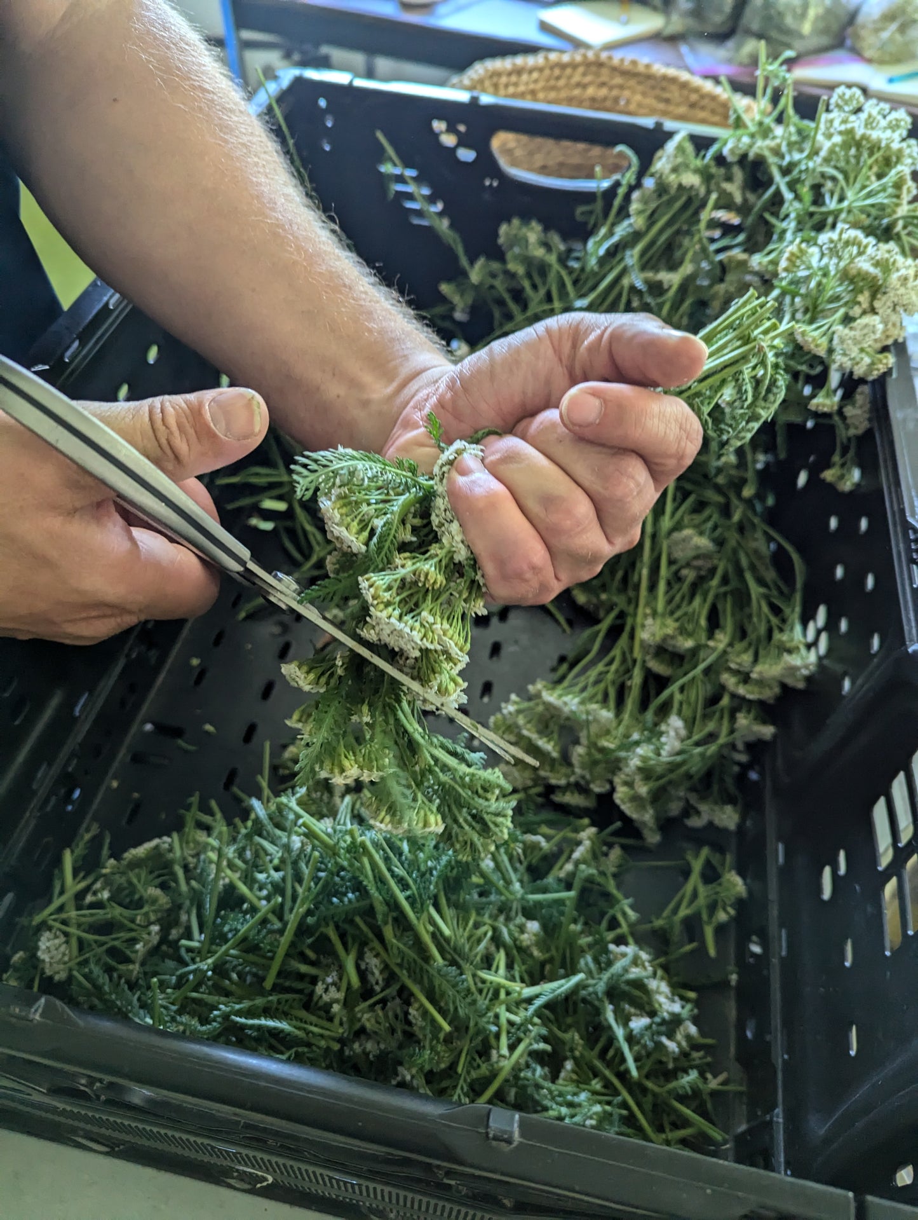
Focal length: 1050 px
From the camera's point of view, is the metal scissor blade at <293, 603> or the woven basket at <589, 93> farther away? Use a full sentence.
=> Of the woven basket at <589, 93> and the metal scissor blade at <293, 603>, the one sitting further away is the woven basket.
